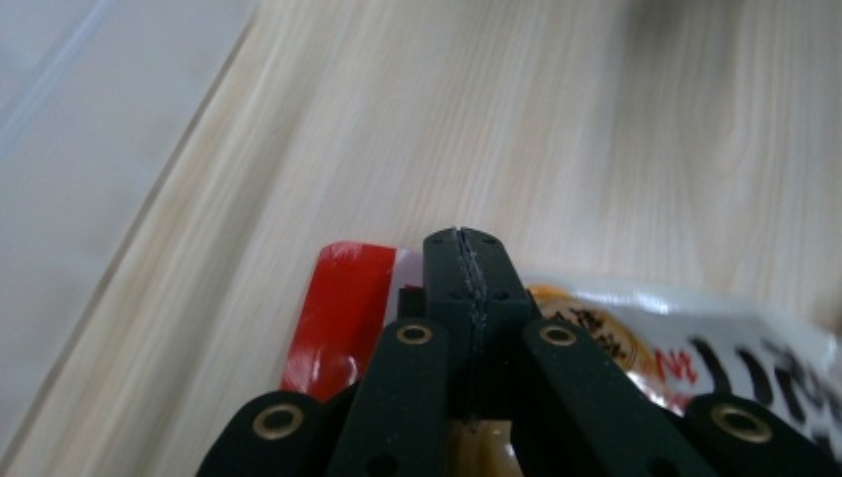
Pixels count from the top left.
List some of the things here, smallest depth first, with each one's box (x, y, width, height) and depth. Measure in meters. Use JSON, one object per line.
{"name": "translucent plastic container", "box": [0, 0, 256, 455], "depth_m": 0.087}
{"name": "red and silver snack packet", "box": [280, 242, 562, 233], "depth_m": 0.101}

